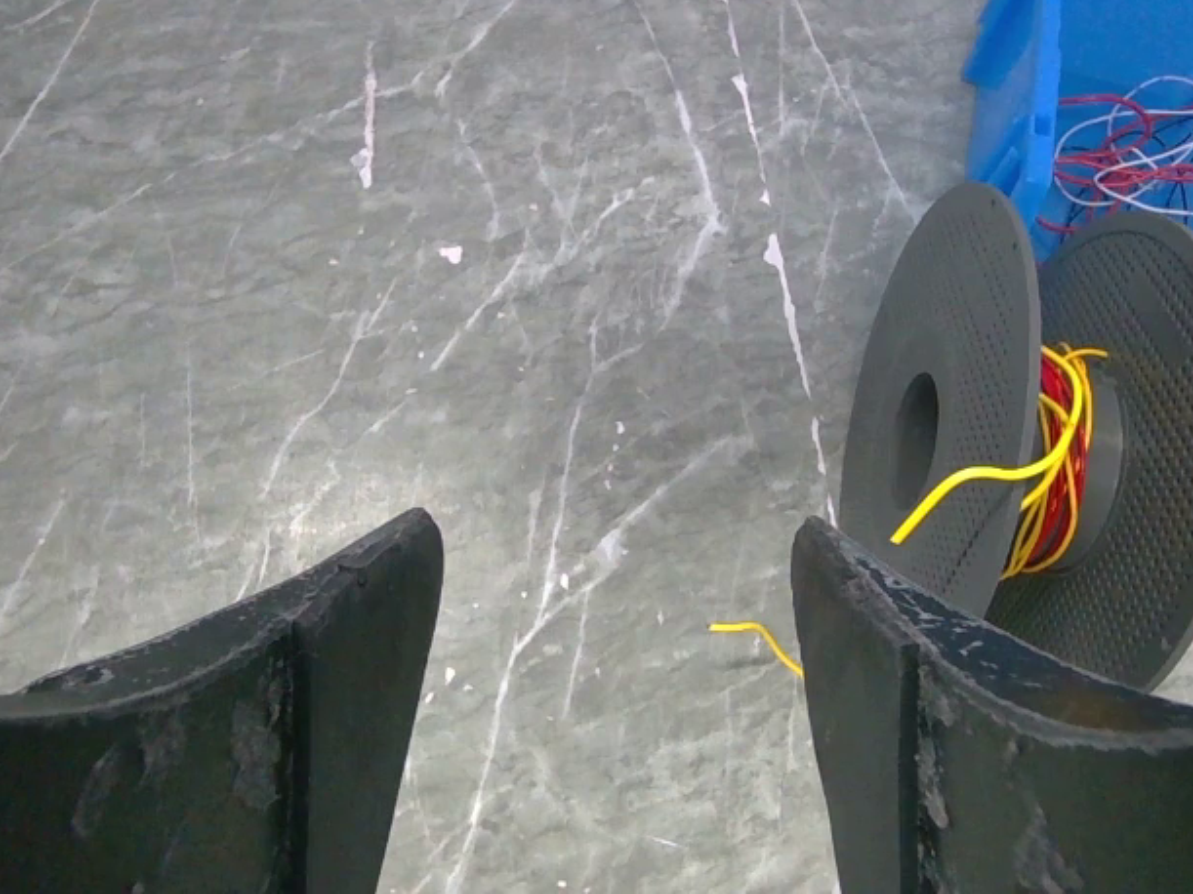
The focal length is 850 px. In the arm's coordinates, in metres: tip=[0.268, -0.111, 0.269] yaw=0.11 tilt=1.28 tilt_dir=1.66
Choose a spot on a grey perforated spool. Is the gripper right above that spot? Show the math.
Grey perforated spool: pixel (1137, 289)
Where the gripper would land: (585, 681)
Gap right in the picture ~ 0.189 m
Gap up in the picture ~ 0.123 m
Picture right, in the arm's axes = (cos(yaw), sin(yaw)) = (cos(0.11), sin(0.11)) = (0.994, 0.110)
Picture up, in the arm's axes = (-sin(yaw), cos(yaw)) = (-0.110, 0.994)
Move = gap right * picture right + gap up * picture up = 0.189 * (0.994, 0.110) + 0.123 * (-0.110, 0.994) = (0.174, 0.143) m
New position = tip + move = (0.268, -0.111) + (0.174, 0.143) = (0.442, 0.032) m
Length of the move = sqrt(0.174**2 + 0.143**2) = 0.225 m
Lined up (within 0.02 m)? 0.225 >= 0.02, so no
